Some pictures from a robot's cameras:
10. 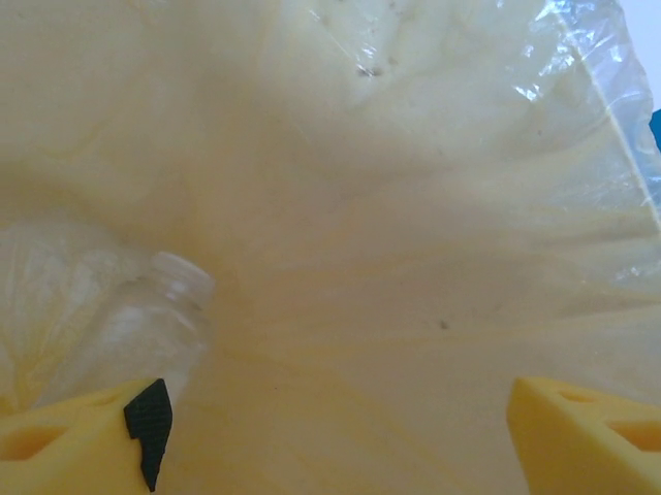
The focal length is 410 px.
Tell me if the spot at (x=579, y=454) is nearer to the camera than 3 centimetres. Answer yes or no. No
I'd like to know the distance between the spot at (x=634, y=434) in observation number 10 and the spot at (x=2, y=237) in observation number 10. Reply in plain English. The 3D distance between the spot at (x=634, y=434) in observation number 10 and the spot at (x=2, y=237) in observation number 10 comes to 23.1 centimetres.
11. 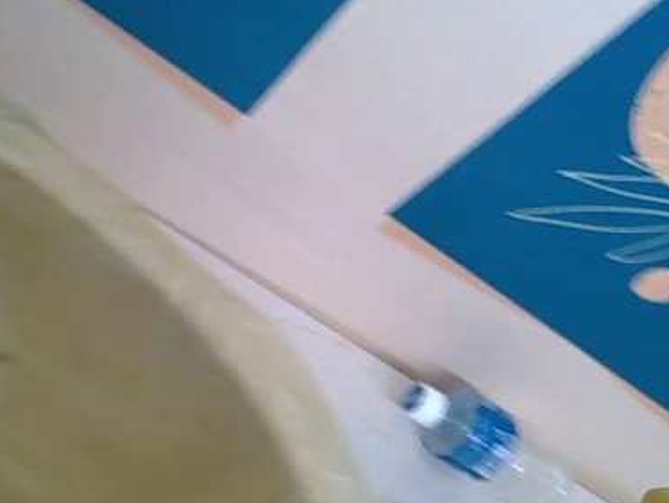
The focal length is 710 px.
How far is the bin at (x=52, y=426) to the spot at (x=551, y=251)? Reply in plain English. A string stretched from the bin at (x=52, y=426) to the spot at (x=551, y=251) would measure 42.7 centimetres.
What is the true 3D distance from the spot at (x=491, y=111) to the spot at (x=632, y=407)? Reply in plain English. The Euclidean distance from the spot at (x=491, y=111) to the spot at (x=632, y=407) measures 33.8 centimetres.
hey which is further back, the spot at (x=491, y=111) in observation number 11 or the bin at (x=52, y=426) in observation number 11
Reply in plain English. Of the spot at (x=491, y=111) in observation number 11 and the bin at (x=52, y=426) in observation number 11, the more distant from the viewpoint is the spot at (x=491, y=111) in observation number 11.
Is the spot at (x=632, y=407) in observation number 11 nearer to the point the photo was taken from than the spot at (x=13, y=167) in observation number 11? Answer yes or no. No
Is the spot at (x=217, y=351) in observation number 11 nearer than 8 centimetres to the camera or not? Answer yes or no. No
